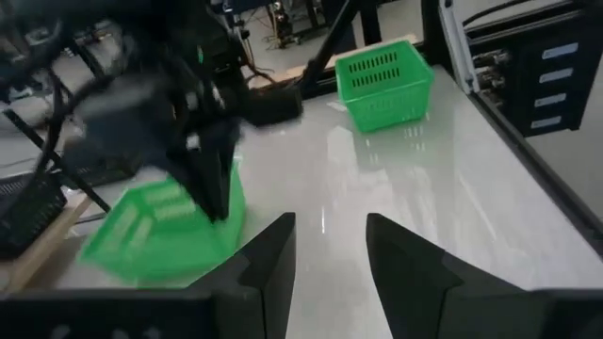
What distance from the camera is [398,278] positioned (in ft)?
0.257

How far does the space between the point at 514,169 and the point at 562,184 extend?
38 millimetres

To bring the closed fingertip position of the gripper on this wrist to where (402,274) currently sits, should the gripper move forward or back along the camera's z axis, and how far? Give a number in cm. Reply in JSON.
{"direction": "back", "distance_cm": 3.4}

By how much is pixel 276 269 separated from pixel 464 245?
0.746 ft

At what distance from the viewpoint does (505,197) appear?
0.268 meters

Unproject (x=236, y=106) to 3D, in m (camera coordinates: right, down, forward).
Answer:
(-0.048, -0.046, 0.214)

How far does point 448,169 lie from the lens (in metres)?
0.312

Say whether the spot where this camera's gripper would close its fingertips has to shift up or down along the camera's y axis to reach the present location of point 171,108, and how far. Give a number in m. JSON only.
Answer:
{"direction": "up", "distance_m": 0.056}

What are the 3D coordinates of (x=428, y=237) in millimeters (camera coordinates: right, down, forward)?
(107, 56, 261)

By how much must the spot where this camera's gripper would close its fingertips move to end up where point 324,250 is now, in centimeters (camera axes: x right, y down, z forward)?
(0.9, 5.3, 17.6)

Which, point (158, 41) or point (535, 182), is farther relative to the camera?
point (535, 182)

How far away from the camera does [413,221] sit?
0.278 metres

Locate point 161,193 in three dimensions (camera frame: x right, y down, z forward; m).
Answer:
(-0.170, 0.025, 0.364)

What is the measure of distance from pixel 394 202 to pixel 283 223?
9.00 inches

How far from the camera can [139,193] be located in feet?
1.195

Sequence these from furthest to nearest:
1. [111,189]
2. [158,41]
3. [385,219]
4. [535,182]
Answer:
1. [111,189]
2. [535,182]
3. [158,41]
4. [385,219]

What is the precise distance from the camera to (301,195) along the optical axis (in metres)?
0.352

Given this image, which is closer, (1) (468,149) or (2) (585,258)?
(2) (585,258)

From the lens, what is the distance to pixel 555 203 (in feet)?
0.815

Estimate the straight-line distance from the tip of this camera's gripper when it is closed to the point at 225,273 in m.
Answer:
0.053

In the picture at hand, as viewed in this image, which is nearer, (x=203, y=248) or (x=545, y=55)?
(x=203, y=248)

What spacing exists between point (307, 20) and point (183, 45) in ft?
11.347

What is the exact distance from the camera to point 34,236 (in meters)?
0.359

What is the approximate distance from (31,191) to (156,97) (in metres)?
0.315

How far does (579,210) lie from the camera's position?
9.40 inches

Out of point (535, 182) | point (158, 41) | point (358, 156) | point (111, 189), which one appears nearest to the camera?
point (158, 41)

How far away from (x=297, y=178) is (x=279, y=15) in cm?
340.6
